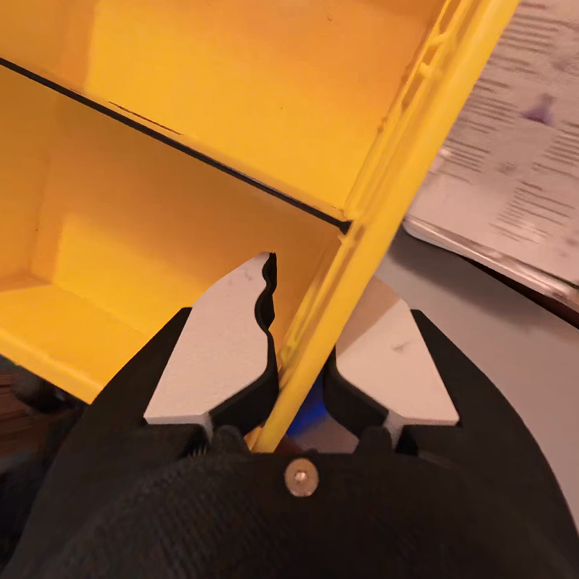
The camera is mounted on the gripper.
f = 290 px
camera distance difference pixel (556, 134) vs pixel (233, 312):
15 centimeters
pixel (523, 2) z distance from camera:
21 centimeters
pixel (22, 343) distance from viewpoint:
17 centimeters
pixel (11, 127) depth:
16 centimeters
